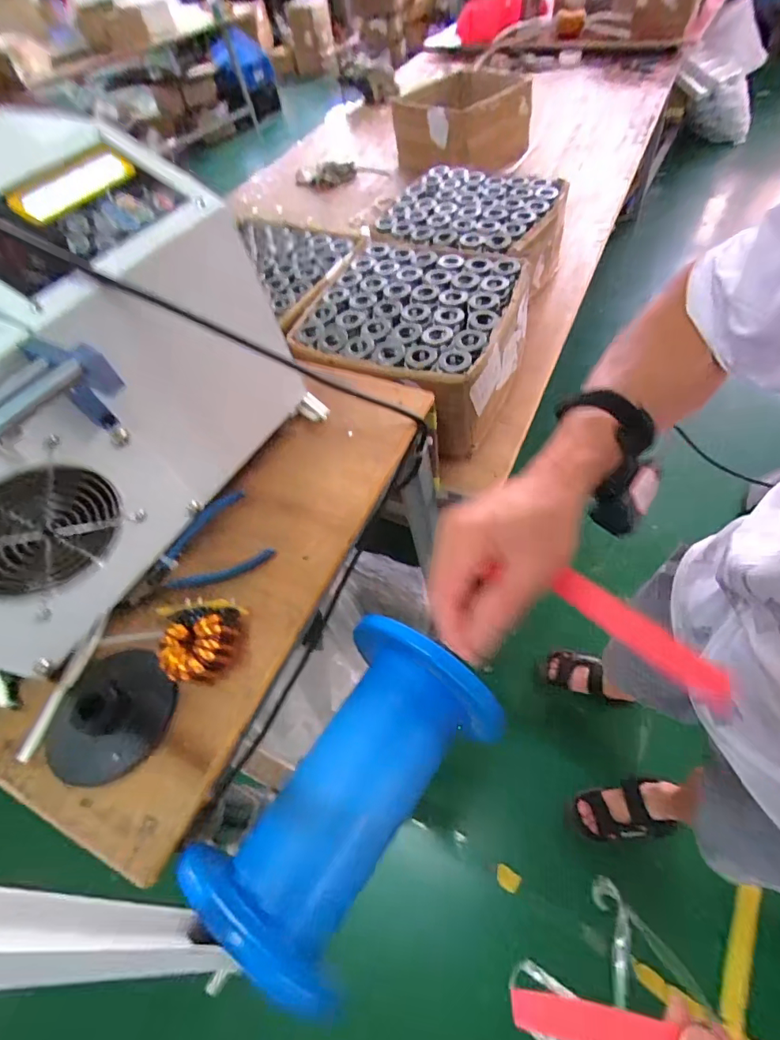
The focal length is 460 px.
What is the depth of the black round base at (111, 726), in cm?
37.4
